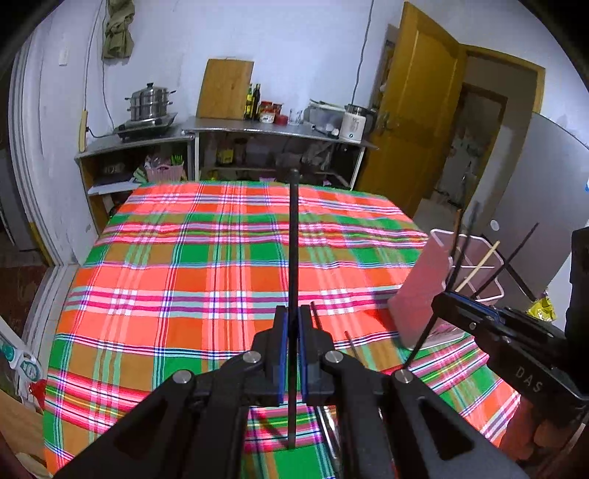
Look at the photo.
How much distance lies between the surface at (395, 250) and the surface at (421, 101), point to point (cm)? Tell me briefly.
Looks like 153.5 centimetres.
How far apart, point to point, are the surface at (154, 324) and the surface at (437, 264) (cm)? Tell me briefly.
Around 34.7 centimetres, point to point.
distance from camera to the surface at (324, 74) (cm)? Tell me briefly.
Looks like 125.2 centimetres.
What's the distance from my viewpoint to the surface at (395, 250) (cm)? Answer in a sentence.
The camera is 43.7 centimetres from the surface at (395, 250).
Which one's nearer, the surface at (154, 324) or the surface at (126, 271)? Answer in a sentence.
The closer one is the surface at (154, 324).
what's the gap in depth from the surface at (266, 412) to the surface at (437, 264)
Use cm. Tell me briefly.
Around 3.8 centimetres deeper.
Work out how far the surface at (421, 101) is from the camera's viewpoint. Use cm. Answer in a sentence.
The camera is 118.7 centimetres from the surface at (421, 101).
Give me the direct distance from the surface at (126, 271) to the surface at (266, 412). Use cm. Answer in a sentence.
I get 27.2 centimetres.
